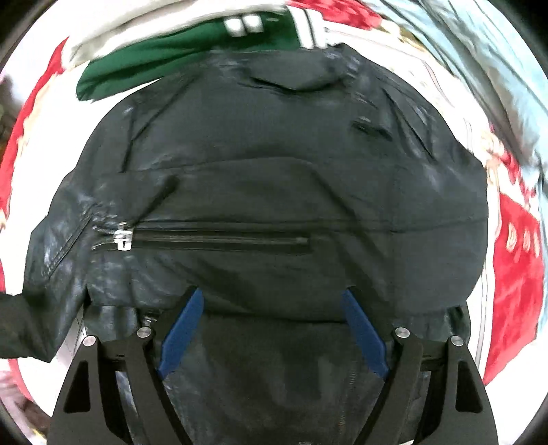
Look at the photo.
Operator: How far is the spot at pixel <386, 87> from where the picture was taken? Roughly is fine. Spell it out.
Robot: seventeen centimetres
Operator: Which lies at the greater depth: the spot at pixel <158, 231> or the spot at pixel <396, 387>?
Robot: the spot at pixel <158, 231>
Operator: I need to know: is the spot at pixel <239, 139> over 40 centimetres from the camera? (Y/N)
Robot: N
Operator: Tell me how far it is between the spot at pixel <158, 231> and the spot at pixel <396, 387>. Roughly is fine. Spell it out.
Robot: sixteen centimetres
